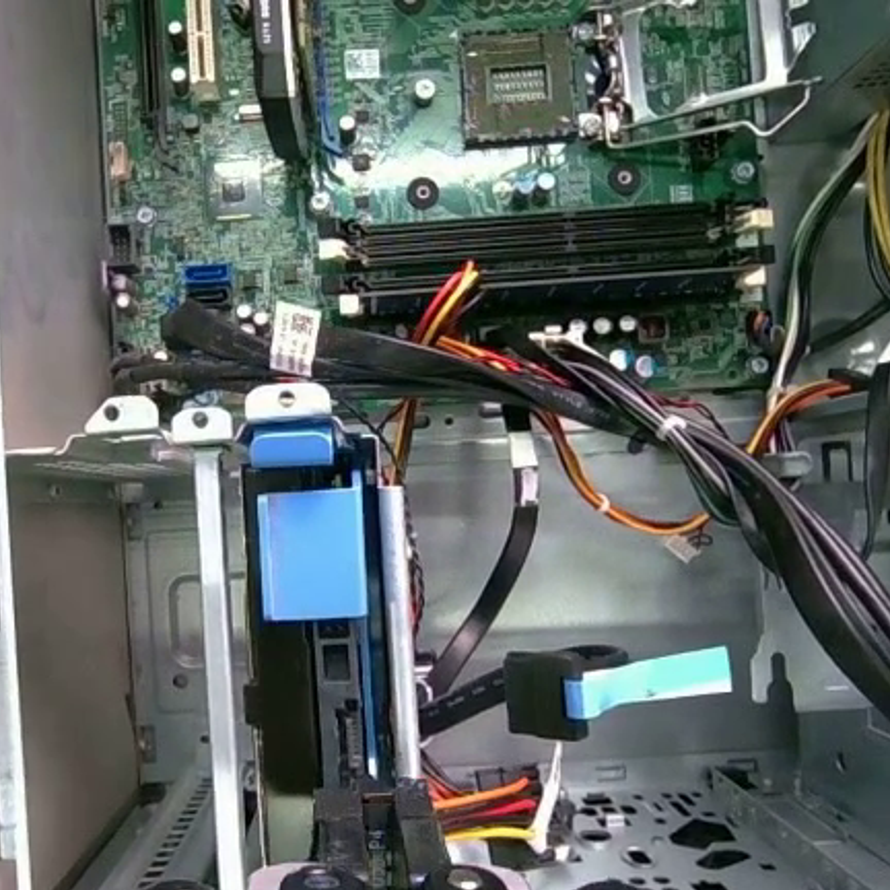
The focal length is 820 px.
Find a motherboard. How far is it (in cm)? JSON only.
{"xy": [505, 176], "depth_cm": 30.3}
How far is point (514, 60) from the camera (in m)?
0.30
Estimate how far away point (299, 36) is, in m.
0.24
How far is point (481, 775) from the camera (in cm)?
31.2
